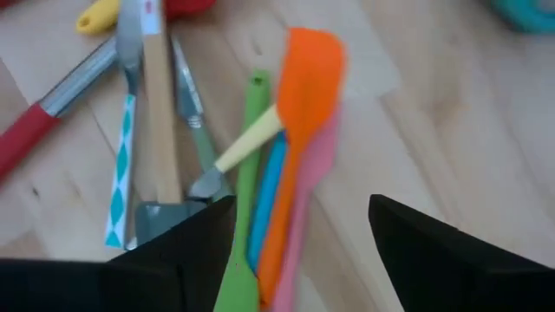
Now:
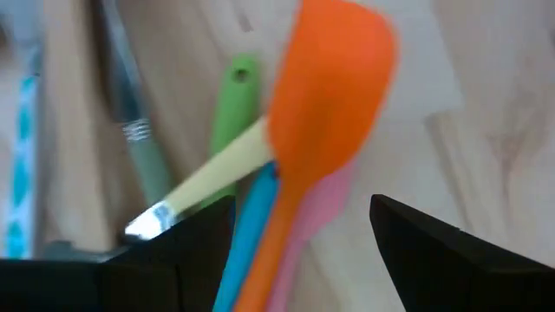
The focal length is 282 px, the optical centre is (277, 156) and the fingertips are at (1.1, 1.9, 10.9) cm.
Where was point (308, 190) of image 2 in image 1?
[306, 143]
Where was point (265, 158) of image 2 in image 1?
[278, 126]
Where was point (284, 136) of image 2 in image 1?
[288, 112]
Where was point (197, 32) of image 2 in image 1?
[228, 58]
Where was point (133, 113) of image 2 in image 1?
[193, 109]
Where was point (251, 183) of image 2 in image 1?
[270, 147]
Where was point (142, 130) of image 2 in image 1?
[199, 121]
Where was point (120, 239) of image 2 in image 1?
[187, 196]
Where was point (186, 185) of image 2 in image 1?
[228, 153]
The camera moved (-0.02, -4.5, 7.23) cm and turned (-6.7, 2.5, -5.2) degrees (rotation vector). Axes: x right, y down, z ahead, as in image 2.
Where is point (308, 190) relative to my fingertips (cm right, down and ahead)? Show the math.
Same point in image 1: (306, 143)
Lens distortion: small
Without the rotation = (306, 143) rotated by (6.7, -2.5, 5.2) degrees = (296, 112)
Shift in y = 112 − 190 = -78 px
Pixels from centre = 112 − 156 = -44 px
Depth = (focal length × move down − pixels from centre × move ahead) / shift = (282 × (-4.5) − (-44) × 7.23) / (-78) = (-1269 − (-318.12)) / (-78) = -950.88 / (-78) = 12.2 cm
Right of the camera = (x − centre x) × depth / focal length = (308 − 277) × 12.2 / 282 = 1.3 cm
Down from the camera = (y − centre y) × depth / focal length = (190 − 156) × 12.2 / 282 = 1.5 cm
From the fingertips = (right, down, depth) − fingertips = (1.3, 1.5, 12.2) − (1.1, 1.9, 10.9) = (0.2, -0.4, 1.3) cm
Would closing now pinch that exact spot? maybe
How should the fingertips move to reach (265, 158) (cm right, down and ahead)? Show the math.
Same point in image 1: (278, 126)
Lens distortion: small
Without the rotation = (278, 126) rotated by (6.7, -2.5, 5.2) degrees = (270, 92)
Shift in y = 92 − 158 = -66 px
Pixels from centre = 92 − 156 = -64 px
Depth = (focal length × move down − pixels from centre × move ahead) / shift = (282 × (-4.5) − (-64) × 7.23) / (-66) = (-1269 − (-462.72)) / (-66) = -806.28 / (-66) = 12.2 cm
Right of the camera = (x − centre x) × depth / focal length = (265 − 277) × 12.2 / 282 = -0.5 cm
Down from the camera = (y − centre y) × depth / focal length = (158 − 156) × 12.2 / 282 = 0.1 cm
From the fingertips = (right, down, depth) − fingertips = (-0.5, 0.1, 12.2) − (1.1, 1.9, 10.9) = (-1.6, -1.8, 1.3) cm
Would closing now pinch that exact spot? no
